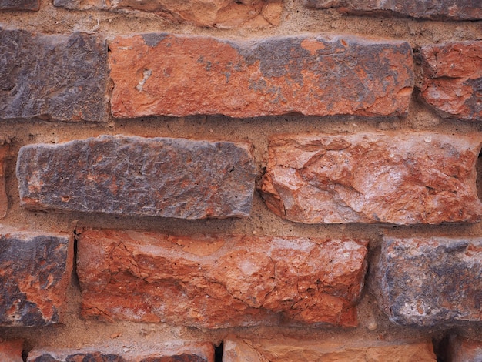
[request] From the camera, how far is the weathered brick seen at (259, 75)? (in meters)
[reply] I'd estimate 0.608 m.
